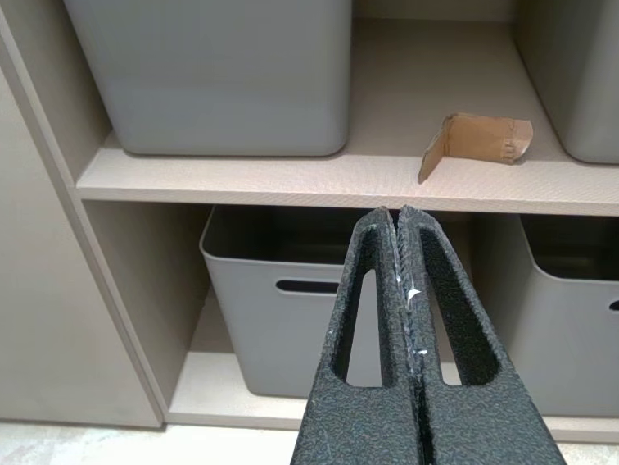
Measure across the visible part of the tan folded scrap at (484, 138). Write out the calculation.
True span ≈ 10.9 cm
Edges: (425, 151), (532, 129)
Span in the image = sqrt((532 - 425)^2 + (151 - 129)^2) = 109 px
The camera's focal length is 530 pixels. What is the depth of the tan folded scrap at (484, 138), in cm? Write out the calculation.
Distance = focal length * true span / span in the image = 530 * 10.9 / 109 = 53.0 cm
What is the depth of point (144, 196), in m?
0.509
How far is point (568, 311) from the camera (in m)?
0.594
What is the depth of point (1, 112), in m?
0.432
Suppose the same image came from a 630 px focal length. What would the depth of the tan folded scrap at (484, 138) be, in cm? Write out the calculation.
Distance = focal length * true span / span in the image = 630 * 10.9 / 109 = 63.0 cm
